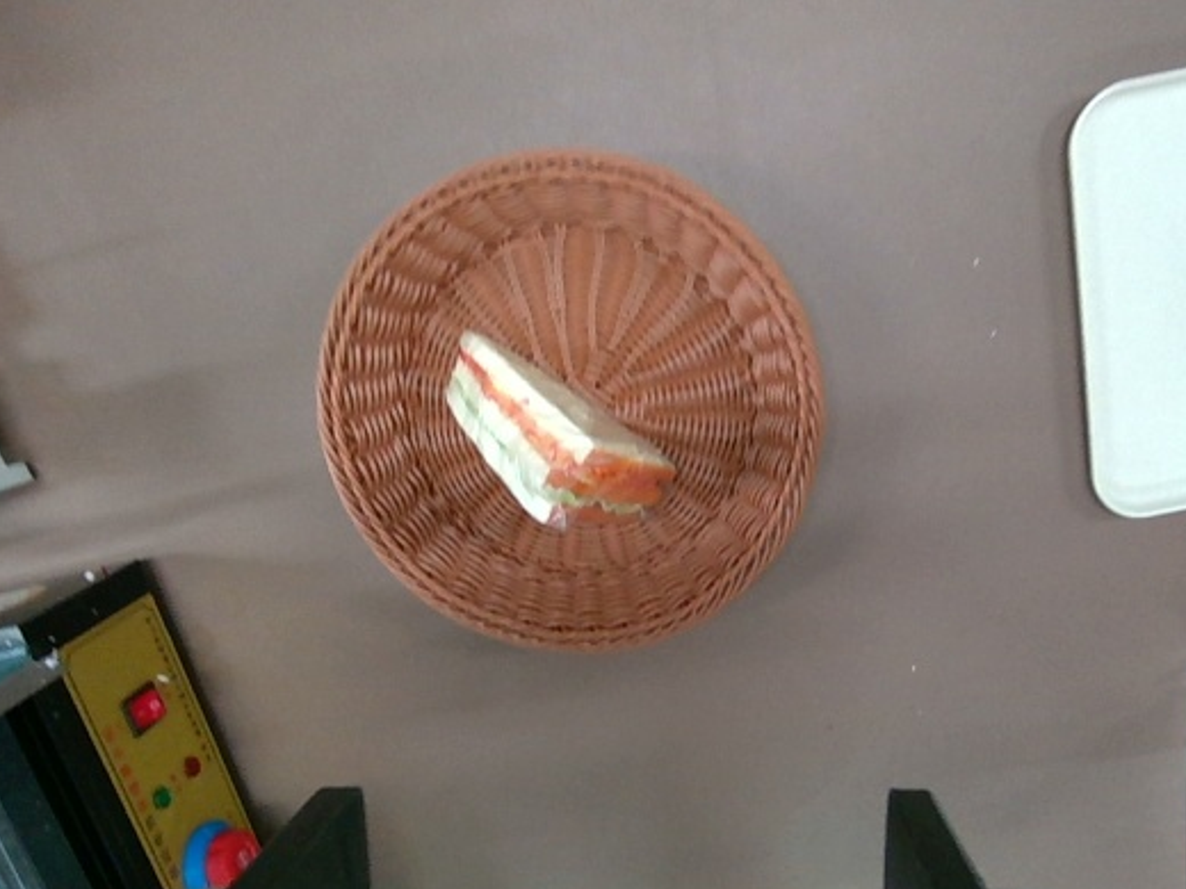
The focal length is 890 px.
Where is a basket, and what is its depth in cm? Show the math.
Position in the image: (594, 263)
Opposite edges: (390, 220), (751, 581)
Size in the image = sqrt((751 - 390)^2 + (581 - 220)^2) = 511 px
Physical size ≈ 29.2 cm
Depth = focal length * physical size / size in the image = 890 * 29.2 / 511 = 50.9 cm
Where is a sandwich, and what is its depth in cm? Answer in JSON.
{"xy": [569, 461], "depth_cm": 45.2}
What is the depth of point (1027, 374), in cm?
56.2
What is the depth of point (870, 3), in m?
0.500
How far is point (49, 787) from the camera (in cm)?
49.5
